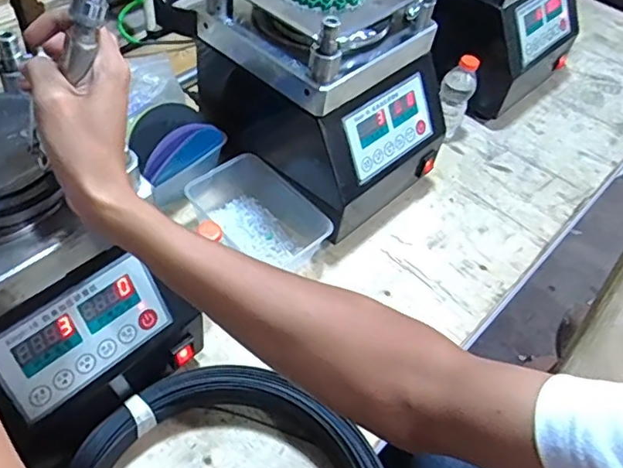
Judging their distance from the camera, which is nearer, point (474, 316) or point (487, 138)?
point (474, 316)

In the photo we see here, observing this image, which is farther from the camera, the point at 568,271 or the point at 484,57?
the point at 568,271

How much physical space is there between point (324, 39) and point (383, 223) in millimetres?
308

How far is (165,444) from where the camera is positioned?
1.906ft

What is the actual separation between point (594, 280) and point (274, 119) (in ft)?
4.691

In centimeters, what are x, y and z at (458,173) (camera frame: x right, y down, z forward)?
(22.8, -9.5, 89.9)

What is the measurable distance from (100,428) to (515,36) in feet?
2.618

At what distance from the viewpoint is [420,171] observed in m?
0.821

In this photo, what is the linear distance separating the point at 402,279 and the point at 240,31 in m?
0.377

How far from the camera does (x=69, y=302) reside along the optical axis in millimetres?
471

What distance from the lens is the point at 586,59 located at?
1.167m

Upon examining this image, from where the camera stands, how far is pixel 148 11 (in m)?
1.015

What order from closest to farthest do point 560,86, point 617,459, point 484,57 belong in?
1. point 617,459
2. point 484,57
3. point 560,86

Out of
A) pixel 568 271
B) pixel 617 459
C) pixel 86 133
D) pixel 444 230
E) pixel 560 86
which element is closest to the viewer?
pixel 617 459

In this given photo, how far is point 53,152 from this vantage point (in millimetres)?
351

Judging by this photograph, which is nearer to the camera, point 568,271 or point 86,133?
point 86,133

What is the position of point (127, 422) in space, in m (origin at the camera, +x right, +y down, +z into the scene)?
(-0.178, 0.182, 0.537)

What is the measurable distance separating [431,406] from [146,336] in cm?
28.4

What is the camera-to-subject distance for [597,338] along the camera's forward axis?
904mm

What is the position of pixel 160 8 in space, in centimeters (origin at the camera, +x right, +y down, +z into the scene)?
(-28.8, -43.1, 103.6)

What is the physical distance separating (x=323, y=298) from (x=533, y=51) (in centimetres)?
72.5

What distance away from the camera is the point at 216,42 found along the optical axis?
0.695m

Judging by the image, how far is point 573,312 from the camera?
1.309 m
